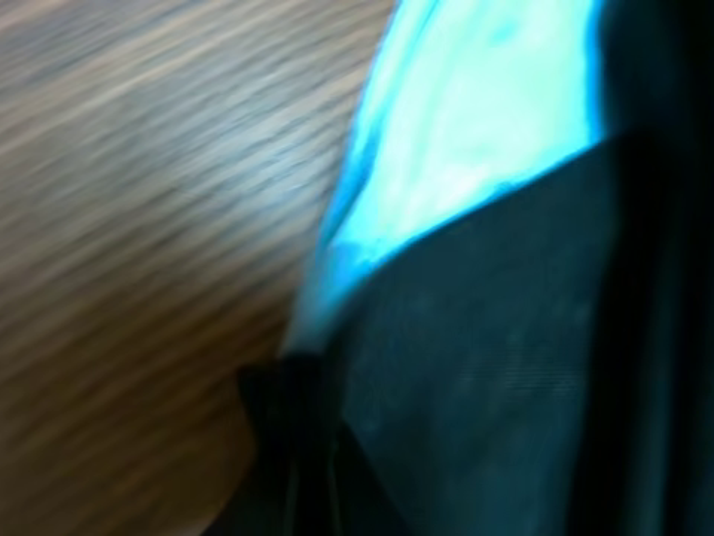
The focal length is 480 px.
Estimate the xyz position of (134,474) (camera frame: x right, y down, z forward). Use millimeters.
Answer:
(-45, 42, 94)

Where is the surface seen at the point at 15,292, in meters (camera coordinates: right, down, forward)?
(-0.066, 0.005, 0.088)

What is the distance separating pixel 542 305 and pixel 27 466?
0.368ft

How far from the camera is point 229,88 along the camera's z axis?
0.099 metres

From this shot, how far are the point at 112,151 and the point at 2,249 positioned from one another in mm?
28

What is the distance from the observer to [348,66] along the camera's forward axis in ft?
0.347

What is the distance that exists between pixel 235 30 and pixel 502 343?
88 millimetres

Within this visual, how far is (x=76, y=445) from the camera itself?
0.091 m

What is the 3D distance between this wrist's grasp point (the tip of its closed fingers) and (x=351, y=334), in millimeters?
22

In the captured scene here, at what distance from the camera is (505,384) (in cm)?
11.0

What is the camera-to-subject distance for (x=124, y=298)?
93 mm

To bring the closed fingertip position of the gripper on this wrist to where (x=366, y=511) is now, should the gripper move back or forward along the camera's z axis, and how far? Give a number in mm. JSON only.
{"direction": "back", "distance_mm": 35}

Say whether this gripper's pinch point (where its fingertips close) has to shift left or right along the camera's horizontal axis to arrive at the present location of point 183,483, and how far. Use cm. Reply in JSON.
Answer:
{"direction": "left", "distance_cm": 2.7}

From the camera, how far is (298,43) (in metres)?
0.103

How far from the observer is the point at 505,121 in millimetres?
109

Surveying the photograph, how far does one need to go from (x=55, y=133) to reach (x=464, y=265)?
0.290ft

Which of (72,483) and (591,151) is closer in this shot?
(72,483)

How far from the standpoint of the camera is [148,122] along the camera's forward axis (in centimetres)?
9.5

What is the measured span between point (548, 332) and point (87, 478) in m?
0.103

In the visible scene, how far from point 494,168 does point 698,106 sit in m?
0.046

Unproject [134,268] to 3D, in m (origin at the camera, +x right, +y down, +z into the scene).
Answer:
(-0.045, 0.000, 0.094)

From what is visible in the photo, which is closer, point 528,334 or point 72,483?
point 72,483

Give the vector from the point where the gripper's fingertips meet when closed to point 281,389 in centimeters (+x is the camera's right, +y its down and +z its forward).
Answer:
(-0.7, -0.9, 0.5)

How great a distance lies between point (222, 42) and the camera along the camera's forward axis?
9.9 centimetres
